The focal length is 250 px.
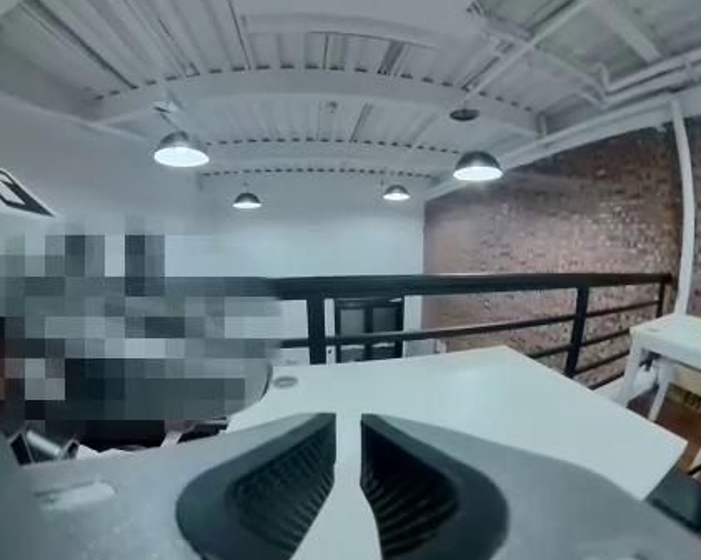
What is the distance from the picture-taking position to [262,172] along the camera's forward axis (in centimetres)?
502.6

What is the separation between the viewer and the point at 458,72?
2069 millimetres

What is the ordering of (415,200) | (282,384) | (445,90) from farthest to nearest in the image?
(415,200), (445,90), (282,384)

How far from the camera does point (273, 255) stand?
5349mm

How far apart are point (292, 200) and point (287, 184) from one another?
1.240 feet

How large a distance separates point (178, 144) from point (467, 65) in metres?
2.739

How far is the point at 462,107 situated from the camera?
86.29 inches

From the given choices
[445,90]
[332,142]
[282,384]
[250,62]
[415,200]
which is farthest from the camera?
[415,200]

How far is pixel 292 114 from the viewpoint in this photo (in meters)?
2.973

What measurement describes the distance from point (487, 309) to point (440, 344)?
1878mm

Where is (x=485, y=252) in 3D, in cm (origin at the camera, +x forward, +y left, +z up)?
(417.7, -239.7, 49.8)

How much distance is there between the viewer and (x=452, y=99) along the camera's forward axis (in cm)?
235.2

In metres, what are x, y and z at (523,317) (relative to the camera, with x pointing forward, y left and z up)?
(3.298, -2.569, -0.543)

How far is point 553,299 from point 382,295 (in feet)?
10.436

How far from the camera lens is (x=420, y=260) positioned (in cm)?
599.1

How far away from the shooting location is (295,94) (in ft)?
6.984

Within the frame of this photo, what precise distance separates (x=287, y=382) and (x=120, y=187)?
4.094 metres

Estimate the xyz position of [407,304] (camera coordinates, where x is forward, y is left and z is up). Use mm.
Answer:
(5917, -1352, -575)

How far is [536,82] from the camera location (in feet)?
6.453

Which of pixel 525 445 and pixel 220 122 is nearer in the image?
pixel 525 445

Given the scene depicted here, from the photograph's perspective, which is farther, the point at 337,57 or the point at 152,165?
the point at 152,165

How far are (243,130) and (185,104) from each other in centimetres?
140.1

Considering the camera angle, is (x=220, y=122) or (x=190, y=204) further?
(x=190, y=204)
